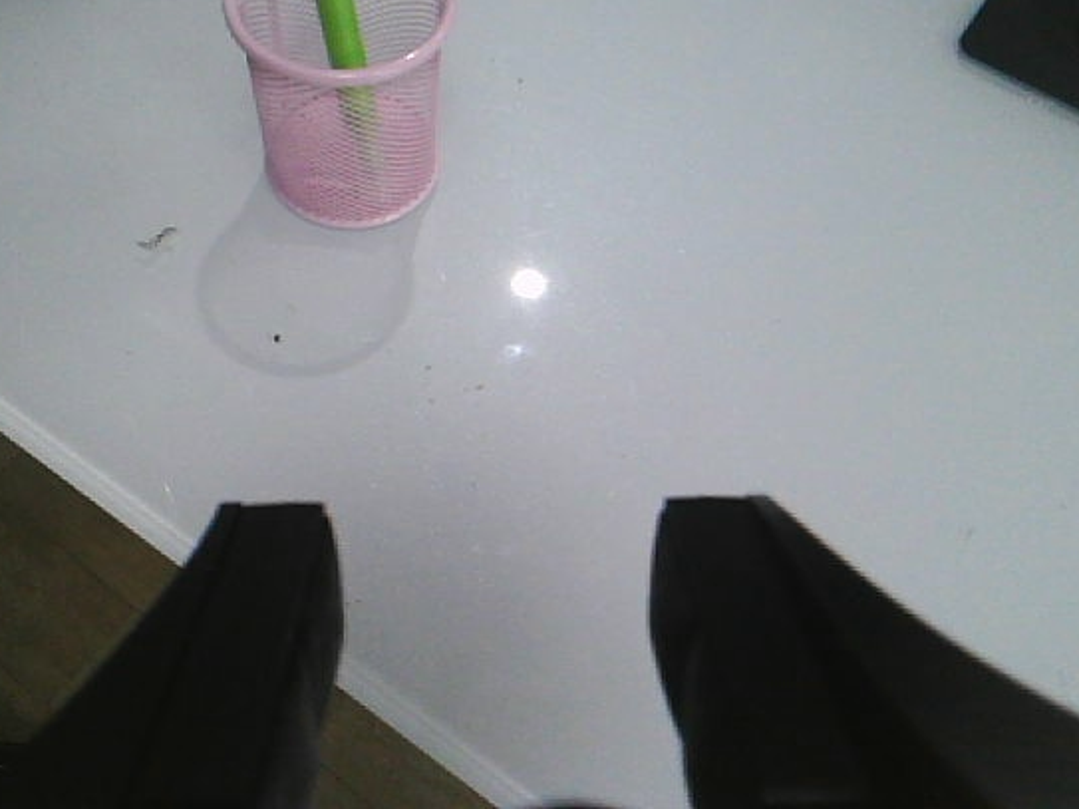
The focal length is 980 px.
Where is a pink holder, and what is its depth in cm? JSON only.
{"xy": [348, 134], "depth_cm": 38.8}
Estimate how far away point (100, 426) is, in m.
0.39
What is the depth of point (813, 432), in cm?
40.8
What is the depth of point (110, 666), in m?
0.09
